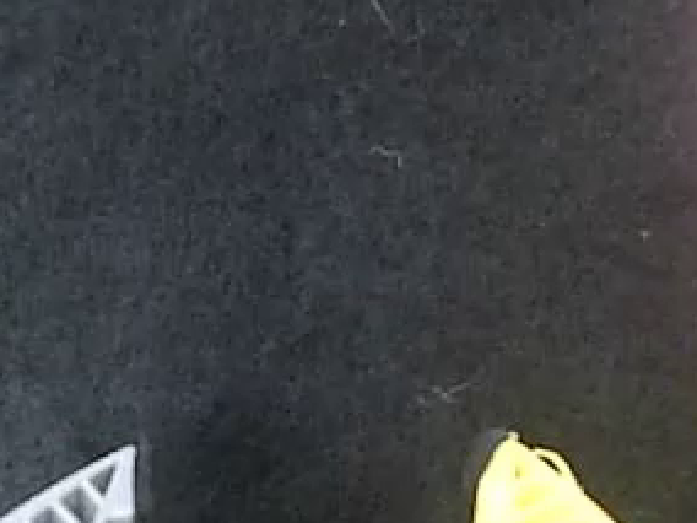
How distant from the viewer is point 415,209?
0.14m

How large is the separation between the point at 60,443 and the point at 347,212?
4.6 cm

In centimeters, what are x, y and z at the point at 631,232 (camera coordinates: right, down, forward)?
(3.5, -0.4, 14.6)

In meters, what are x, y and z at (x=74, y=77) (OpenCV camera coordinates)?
(-0.035, -0.024, 0.142)

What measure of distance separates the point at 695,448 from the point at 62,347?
3.10 inches

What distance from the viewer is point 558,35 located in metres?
0.15

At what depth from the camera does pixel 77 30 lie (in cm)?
14.3

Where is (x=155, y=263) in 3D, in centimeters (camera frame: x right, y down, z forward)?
(-2.4, 0.0, 13.9)

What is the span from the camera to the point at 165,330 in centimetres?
13.8

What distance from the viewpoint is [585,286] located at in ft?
0.47

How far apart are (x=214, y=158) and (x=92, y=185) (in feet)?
0.05

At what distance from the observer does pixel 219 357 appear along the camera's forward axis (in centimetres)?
13.9

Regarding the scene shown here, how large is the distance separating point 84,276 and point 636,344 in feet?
0.23

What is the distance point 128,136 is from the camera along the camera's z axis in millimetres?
141

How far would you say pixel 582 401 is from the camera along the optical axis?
14.2 cm

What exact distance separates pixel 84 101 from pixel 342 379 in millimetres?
48

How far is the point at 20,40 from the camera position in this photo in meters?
0.14

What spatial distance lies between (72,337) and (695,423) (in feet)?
0.25
